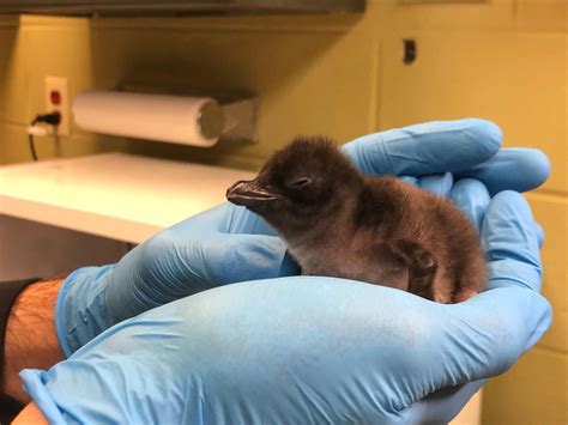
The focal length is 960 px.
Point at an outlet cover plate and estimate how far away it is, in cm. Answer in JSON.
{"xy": [62, 104], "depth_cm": 181.7}
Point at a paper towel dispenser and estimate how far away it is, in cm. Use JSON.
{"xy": [167, 117], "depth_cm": 147.7}
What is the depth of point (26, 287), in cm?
123.2
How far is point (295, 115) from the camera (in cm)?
150.5
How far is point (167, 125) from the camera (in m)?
1.48
